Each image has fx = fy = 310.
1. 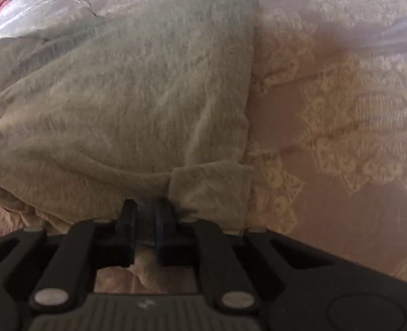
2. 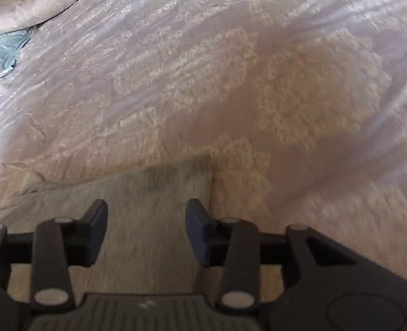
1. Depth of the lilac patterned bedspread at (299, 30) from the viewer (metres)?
0.248 m
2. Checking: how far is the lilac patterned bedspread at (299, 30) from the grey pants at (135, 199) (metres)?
0.194 m
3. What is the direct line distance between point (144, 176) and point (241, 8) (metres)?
0.216 m
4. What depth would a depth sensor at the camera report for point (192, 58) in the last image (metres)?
0.311 m
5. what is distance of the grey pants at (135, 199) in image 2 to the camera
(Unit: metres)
0.199 m
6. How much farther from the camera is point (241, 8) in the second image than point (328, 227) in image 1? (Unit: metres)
0.162 m
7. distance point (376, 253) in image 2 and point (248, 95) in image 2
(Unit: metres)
0.155 m
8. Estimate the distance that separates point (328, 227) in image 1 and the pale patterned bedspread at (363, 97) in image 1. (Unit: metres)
0.085 m
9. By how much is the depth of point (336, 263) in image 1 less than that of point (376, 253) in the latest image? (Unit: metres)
0.068 m
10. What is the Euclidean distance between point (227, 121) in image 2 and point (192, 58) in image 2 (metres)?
0.103 m
